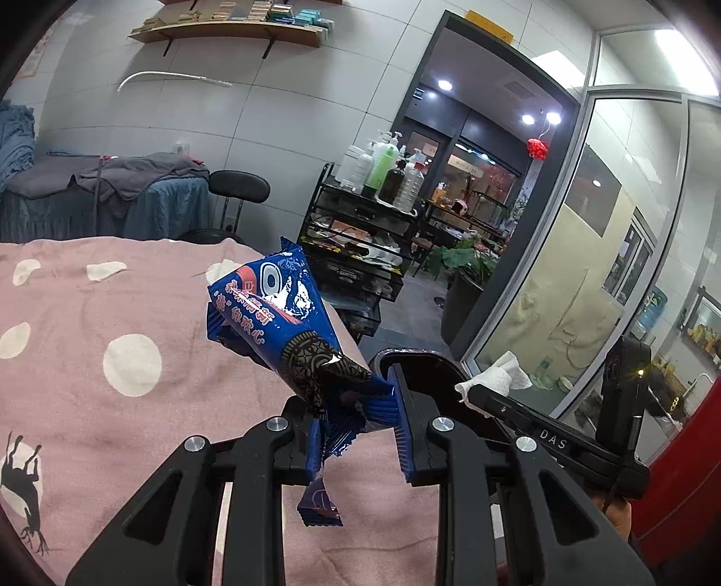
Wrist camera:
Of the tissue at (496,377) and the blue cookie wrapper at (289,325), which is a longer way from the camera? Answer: tissue
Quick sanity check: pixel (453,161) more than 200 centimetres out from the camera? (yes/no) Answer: Yes
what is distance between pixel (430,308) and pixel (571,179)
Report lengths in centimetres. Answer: 185.9
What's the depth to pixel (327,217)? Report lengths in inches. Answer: 32.5
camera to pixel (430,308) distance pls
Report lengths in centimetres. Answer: 276.3
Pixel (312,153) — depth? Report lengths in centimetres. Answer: 116.7
